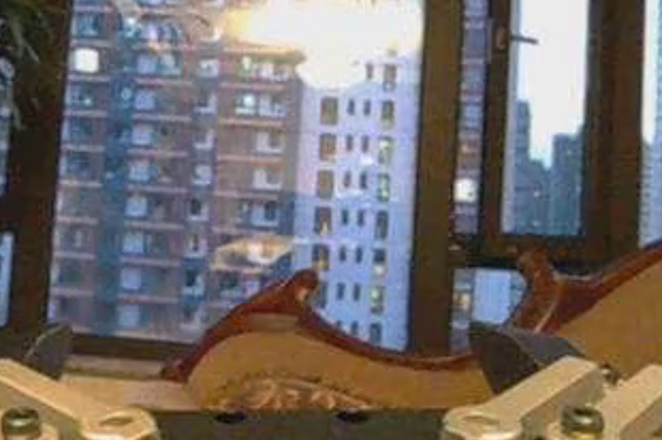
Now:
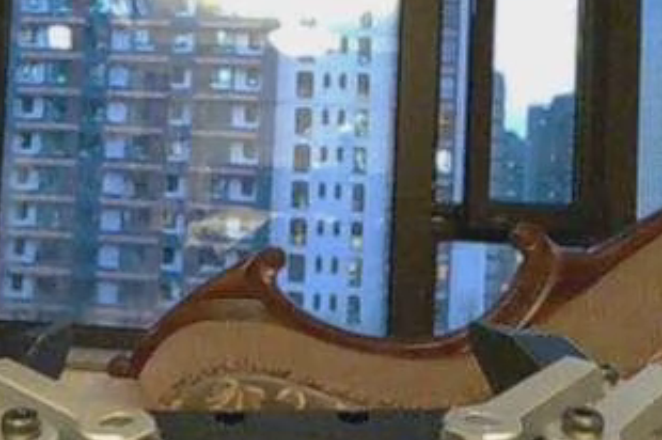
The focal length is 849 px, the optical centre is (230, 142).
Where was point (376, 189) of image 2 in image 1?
[399, 216]
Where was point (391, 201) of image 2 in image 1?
[413, 229]
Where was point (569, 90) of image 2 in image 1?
[579, 129]
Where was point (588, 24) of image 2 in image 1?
[593, 70]
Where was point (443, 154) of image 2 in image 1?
[465, 184]
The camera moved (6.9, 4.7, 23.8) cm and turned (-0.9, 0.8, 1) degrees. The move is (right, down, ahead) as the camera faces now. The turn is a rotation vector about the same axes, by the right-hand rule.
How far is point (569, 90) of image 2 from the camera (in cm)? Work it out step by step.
In image 1: (579, 129)
Lens distortion: small
Corrected for the turn = (579, 129) rotated by (0.9, -0.8, -1) degrees = (565, 110)
Shift in y = 110 - 90 = 20 px
Pixels from centre = 110 - 142 = -32 px
Depth = (focal length * move down - pixels from centre * move ahead) / shift = (849 * 4.7 - (-32) * 23.8) / 20 = (3990.3 - (-761.6)) / 20 = 4751.9 / 20 = 237.6 cm
